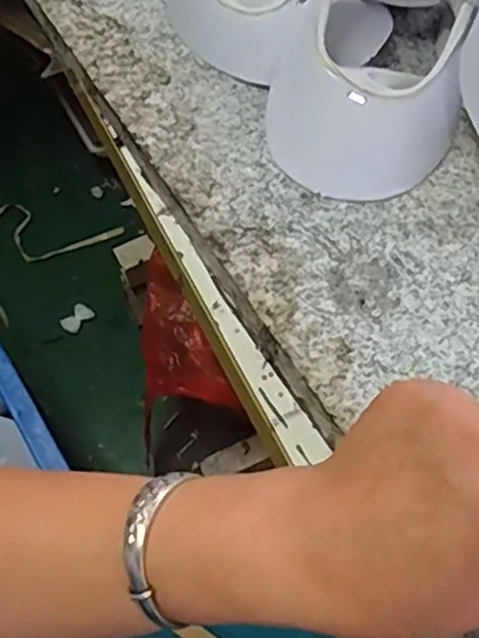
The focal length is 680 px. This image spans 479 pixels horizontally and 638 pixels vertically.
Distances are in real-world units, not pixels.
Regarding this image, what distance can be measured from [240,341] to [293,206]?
0.257 feet

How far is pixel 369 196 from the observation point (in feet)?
1.185

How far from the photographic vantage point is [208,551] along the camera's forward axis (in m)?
0.238

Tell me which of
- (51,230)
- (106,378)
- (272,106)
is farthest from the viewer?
(51,230)

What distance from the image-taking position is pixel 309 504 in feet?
0.776

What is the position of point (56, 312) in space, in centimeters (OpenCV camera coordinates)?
(-32.8, -1.1, 123.5)

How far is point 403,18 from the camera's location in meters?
0.438

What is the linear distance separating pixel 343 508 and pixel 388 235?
16.8cm

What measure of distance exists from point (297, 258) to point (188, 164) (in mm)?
88

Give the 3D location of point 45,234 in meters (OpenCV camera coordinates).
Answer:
(-0.370, -0.162, 1.319)

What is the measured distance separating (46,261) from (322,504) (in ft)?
3.745

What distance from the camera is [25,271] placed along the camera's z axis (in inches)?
50.57

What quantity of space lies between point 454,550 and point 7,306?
1157mm

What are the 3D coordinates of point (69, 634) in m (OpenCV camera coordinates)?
(-0.066, 0.124, 0.265)

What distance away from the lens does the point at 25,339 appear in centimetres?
120.7

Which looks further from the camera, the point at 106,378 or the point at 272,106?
the point at 106,378

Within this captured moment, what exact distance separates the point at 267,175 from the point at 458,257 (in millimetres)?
113

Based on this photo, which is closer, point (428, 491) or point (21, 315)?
point (428, 491)

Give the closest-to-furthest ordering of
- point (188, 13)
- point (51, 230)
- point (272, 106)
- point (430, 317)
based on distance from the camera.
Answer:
point (430, 317) → point (272, 106) → point (188, 13) → point (51, 230)

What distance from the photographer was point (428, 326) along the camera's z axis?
32.0 centimetres

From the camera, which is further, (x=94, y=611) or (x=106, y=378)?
(x=106, y=378)

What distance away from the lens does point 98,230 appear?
1.325 m

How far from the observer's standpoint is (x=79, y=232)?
132.1cm
